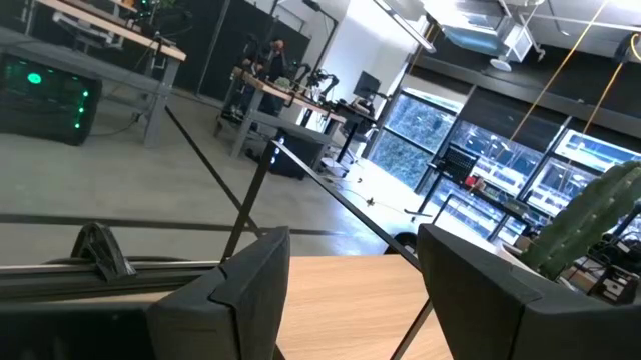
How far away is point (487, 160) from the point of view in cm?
444.0

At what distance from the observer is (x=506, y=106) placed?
435.5 centimetres

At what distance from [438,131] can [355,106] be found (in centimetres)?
139.7

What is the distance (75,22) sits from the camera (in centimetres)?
234.0

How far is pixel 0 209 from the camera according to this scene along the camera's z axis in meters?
1.40

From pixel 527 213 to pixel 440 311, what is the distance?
4269mm

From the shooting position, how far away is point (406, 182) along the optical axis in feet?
16.26

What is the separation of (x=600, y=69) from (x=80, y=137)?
532.3cm

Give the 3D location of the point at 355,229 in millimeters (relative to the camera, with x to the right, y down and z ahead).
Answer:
(315, 463, 3255)

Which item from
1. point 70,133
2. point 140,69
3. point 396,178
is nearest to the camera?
point 70,133

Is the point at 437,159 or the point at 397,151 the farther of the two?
the point at 397,151

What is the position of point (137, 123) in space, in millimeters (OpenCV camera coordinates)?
(-1775, -572, 3079)

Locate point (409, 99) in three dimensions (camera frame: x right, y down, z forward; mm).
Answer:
(1335, -1309, 5058)

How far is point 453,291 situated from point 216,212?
2.29 meters

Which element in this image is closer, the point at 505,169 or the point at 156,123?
the point at 156,123

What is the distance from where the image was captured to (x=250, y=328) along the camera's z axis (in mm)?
68

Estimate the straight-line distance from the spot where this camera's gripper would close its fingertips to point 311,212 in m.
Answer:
3.02

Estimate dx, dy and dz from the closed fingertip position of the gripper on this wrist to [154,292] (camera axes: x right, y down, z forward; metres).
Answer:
(-0.174, 0.087, 0.204)

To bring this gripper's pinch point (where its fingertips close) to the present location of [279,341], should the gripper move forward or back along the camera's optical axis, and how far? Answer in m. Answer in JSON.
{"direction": "forward", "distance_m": 0.163}

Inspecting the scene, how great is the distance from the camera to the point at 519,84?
168.33 inches

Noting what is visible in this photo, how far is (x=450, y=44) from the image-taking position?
480.1 cm

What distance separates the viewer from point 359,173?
5.14 metres

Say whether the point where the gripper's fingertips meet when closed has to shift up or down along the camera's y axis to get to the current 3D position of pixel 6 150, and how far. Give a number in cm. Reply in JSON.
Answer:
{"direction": "up", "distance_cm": 20.4}

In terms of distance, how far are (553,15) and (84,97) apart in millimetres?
4710

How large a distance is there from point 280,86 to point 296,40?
3.755 feet

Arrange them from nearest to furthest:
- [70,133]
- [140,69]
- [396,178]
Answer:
[70,133] → [140,69] → [396,178]
